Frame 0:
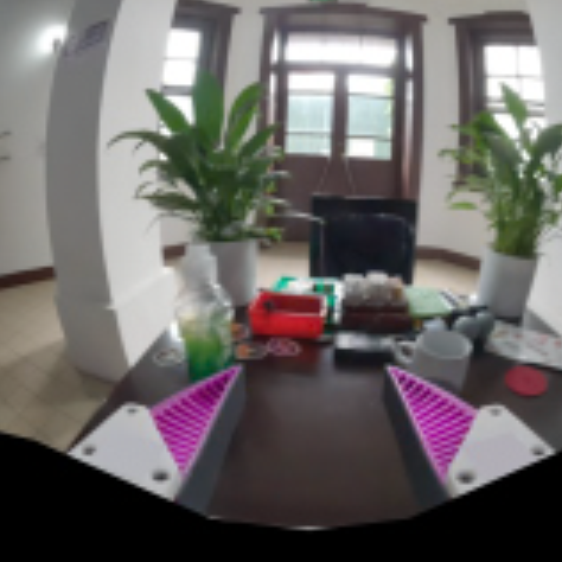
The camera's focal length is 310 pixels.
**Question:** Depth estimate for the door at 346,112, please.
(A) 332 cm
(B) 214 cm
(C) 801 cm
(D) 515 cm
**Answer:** (A) 332 cm

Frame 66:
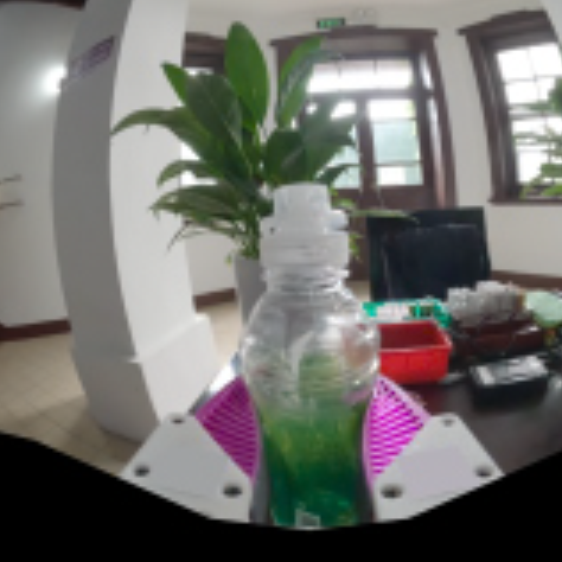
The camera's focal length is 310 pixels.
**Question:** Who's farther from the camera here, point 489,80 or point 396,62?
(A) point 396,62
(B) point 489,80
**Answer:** (A) point 396,62

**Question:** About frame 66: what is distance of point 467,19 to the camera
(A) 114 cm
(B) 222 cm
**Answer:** (B) 222 cm

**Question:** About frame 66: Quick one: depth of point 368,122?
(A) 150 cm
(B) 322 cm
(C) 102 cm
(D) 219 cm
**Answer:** (B) 322 cm

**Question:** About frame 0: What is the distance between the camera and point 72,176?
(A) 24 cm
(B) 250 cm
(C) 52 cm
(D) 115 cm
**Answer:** (D) 115 cm

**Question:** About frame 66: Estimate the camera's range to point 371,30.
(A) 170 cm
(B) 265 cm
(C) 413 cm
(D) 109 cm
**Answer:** (B) 265 cm

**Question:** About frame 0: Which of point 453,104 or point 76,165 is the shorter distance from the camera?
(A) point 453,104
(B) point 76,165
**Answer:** (B) point 76,165

